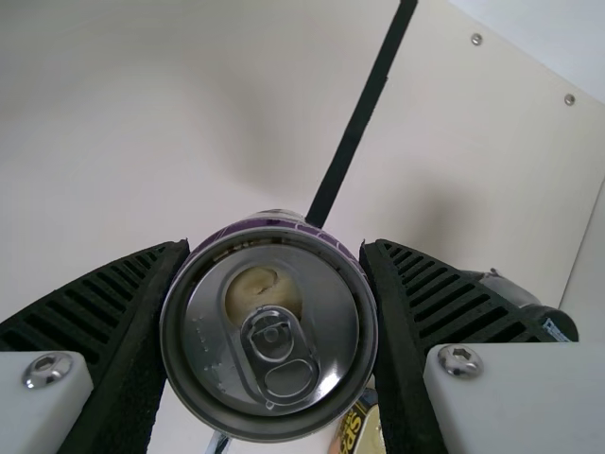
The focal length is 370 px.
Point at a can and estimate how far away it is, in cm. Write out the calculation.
Location: (269, 330)
Edge pixels: (224, 228), (311, 431)
Span in pixels = √((311 − 224)² + (431 − 228)²) = 221 px
True span ≈ 5.6 cm
Depth = focal length × true span / span in pixels = 370 × 5.6 / 221 = 9.4 cm
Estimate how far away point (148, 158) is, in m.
0.332
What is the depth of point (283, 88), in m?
0.361
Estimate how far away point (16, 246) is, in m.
0.306
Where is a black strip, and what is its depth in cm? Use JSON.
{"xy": [326, 194], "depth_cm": 36.9}
